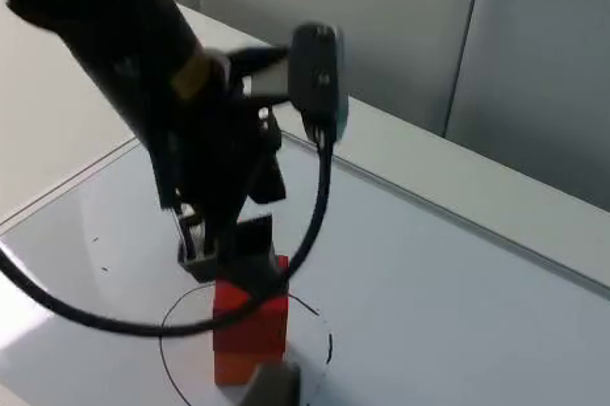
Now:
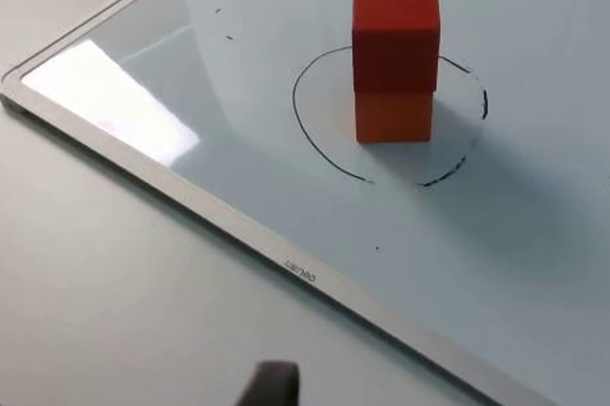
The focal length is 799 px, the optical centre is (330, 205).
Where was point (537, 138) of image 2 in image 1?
[371, 385]
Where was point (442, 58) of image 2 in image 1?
[296, 299]
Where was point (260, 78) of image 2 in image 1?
[132, 313]
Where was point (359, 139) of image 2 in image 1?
[217, 382]
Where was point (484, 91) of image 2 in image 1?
[330, 335]
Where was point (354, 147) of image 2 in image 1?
[212, 389]
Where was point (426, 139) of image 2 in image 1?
hidden
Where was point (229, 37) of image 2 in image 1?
[105, 268]
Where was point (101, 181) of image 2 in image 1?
out of view
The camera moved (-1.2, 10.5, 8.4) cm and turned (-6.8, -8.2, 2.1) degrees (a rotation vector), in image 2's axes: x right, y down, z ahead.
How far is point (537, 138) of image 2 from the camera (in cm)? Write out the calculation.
In image 1: (371, 385)
Lens distortion: small
Without the rotation = (371, 385) rotated by (6.8, 8.2, -2.1) degrees = (490, 286)
Disparity in y = 286 - 138 = 148 px
Pixels from centre = 286 - 205 = 81 px
Depth = (focal length · move down - pixels from centre · move ahead) / disparity = (799 · 10.5 - 81 · 8.4) / 148 = (8389.5 - 680.4) / 148 = 7709.1 / 148 = 52.1 cm
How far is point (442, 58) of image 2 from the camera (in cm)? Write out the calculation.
In image 1: (296, 299)
Lens distortion: small
Without the rotation = (296, 299) rotated by (6.8, 8.2, -2.1) degrees = (412, 203)
Disparity in y = 203 - 58 = 145 px
Pixels from centre = 203 - 205 = -2 px
Depth = (focal length · move down - pixels from centre · move ahead) / disparity = (799 · 10.5 - (-2) · 8.4) / 145 = (8389.5 - (-16.8)) / 145 = 8406.3 / 145 = 58.0 cm
